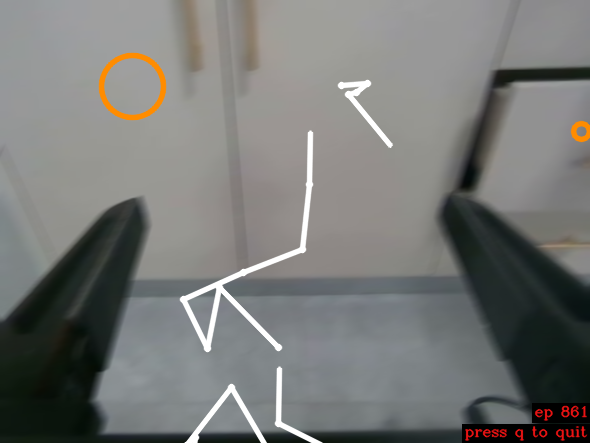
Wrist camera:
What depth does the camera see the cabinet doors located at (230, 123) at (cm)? Depth: 67.1 centimeters.
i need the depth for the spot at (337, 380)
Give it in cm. Around 85.6 centimeters.
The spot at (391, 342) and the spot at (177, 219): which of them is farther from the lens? It's the spot at (391, 342).
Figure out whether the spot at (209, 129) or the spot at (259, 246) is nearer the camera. The spot at (209, 129), it seems.
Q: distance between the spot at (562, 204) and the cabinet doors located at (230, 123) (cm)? approx 68.8 centimeters
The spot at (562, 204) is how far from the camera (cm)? It's about 84.9 centimeters away.
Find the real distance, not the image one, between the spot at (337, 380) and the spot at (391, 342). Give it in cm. Around 16.2 centimeters, point to point.
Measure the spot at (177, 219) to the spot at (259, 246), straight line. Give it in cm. Looks like 18.2 centimeters.
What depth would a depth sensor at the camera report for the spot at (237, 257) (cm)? It's about 87.0 centimeters away.
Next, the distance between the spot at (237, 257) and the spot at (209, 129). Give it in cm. approx 30.6 centimeters
